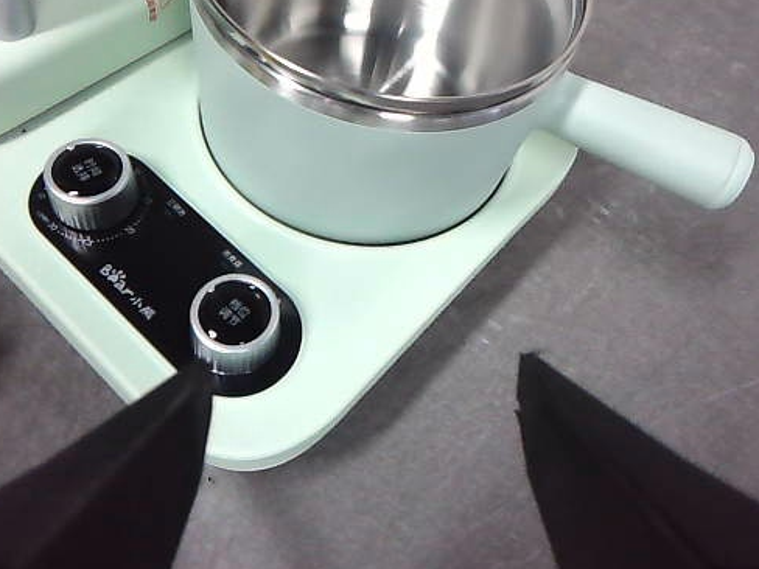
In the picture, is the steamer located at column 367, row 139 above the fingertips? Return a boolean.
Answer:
true
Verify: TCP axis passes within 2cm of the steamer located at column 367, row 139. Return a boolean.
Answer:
true
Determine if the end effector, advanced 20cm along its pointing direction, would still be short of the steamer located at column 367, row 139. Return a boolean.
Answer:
false
